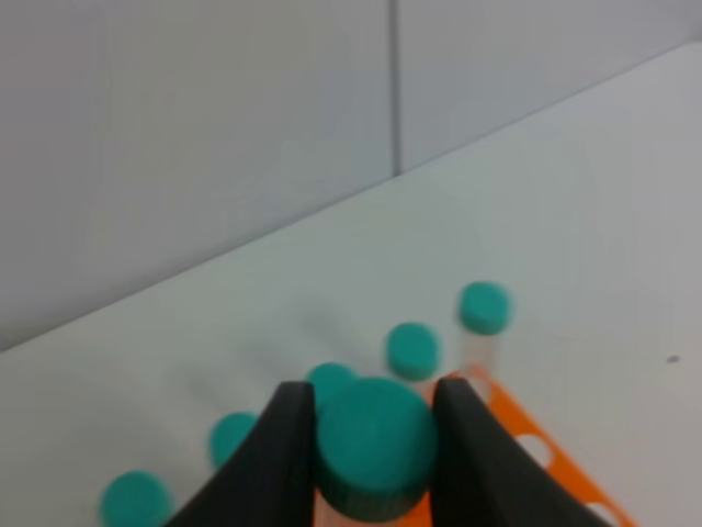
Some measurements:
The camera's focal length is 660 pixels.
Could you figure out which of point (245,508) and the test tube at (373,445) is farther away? the test tube at (373,445)
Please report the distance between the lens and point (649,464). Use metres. 0.38 metres
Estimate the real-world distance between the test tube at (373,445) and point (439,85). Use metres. 0.47 metres
